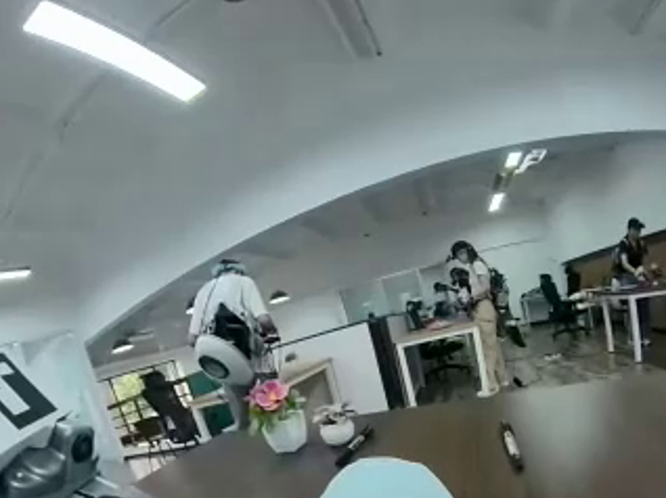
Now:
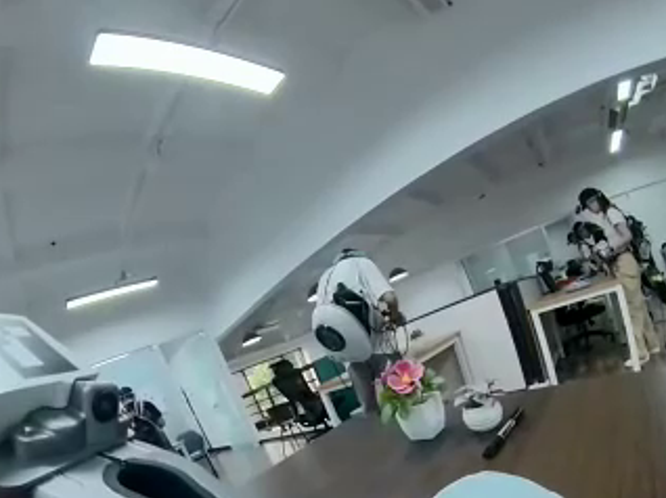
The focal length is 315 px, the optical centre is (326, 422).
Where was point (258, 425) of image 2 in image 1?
[123, 440]
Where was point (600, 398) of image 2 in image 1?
[432, 419]
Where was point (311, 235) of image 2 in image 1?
[198, 247]
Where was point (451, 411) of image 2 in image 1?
[311, 427]
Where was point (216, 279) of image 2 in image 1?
[93, 278]
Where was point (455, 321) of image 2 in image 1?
[328, 348]
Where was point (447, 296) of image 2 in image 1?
[322, 323]
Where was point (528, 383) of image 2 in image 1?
[390, 408]
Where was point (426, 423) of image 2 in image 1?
[289, 437]
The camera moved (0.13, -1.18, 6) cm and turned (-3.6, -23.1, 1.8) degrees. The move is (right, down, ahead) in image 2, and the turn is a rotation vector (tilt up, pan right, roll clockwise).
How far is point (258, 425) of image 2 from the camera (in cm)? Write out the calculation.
In image 1: (123, 440)
Lens distortion: too large to triangulate
Depth by eye ≈ 526.3 cm
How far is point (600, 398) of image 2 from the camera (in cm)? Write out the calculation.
In image 1: (432, 419)
Lens distortion: too large to triangulate
Depth by eye ≈ 38.2 cm
